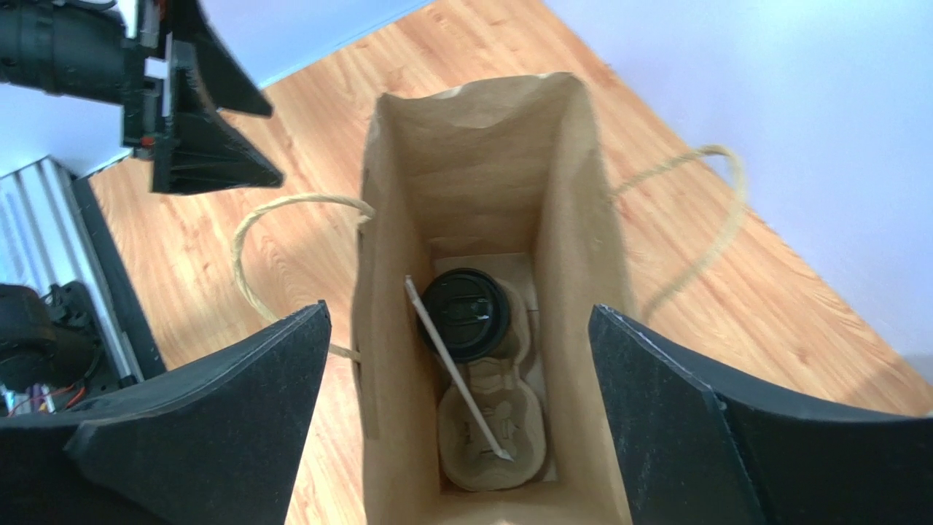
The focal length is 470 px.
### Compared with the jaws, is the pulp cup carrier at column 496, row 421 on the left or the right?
right

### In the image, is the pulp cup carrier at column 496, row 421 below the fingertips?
yes

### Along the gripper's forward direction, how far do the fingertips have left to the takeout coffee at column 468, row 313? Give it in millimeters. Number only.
162

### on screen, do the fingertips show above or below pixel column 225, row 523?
above

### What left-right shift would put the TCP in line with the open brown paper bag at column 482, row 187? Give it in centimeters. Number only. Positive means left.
-1.9

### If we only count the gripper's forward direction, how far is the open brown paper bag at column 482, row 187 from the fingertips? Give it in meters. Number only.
0.232

